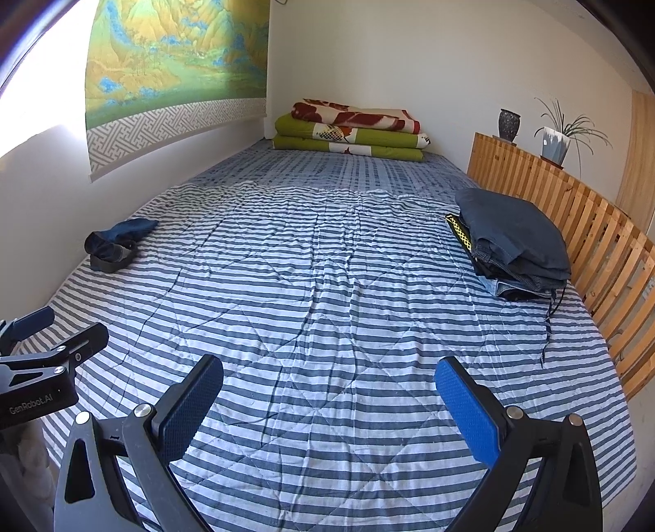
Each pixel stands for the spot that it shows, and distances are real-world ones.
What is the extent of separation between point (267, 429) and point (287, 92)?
6.434 feet

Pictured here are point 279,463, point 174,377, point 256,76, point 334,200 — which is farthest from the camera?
point 256,76

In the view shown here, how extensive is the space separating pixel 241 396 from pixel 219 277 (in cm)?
24.3

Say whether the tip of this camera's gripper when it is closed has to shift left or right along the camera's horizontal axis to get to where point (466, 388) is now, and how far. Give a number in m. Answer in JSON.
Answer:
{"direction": "right", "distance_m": 0.053}

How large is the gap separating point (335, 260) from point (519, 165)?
90.9 cm

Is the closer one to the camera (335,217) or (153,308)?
(153,308)

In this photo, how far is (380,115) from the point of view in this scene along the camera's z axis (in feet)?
3.82

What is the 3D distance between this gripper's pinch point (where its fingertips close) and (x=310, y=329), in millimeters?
238

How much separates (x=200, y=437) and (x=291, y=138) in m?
1.48

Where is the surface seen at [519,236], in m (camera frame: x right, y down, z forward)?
(0.330, -0.083, 0.342)

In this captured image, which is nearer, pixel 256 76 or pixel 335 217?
pixel 335 217

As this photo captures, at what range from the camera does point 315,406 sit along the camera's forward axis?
27.6 cm

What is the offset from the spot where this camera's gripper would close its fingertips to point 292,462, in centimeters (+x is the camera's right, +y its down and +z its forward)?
(-4.0, 15.3, 9.1)

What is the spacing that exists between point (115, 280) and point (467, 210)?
781mm

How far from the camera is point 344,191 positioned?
2.556 ft

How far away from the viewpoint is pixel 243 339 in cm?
34.6

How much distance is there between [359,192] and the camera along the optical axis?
2.555 ft

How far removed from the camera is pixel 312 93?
1424mm

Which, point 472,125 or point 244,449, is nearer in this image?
point 244,449

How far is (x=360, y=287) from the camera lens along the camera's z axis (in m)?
0.43

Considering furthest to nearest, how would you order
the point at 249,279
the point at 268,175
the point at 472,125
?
1. the point at 472,125
2. the point at 268,175
3. the point at 249,279

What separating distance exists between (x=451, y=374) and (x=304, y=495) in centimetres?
21.5

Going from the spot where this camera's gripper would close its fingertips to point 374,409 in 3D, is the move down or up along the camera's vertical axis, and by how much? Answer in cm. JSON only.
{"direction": "down", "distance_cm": 11.2}

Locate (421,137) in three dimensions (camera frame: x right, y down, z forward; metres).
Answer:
(0.518, -0.818, 1.166)

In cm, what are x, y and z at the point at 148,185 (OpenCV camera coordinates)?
(-67.4, -37.1, 71.9)

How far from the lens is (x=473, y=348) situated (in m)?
0.34

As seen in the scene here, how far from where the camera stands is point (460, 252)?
52.8 centimetres
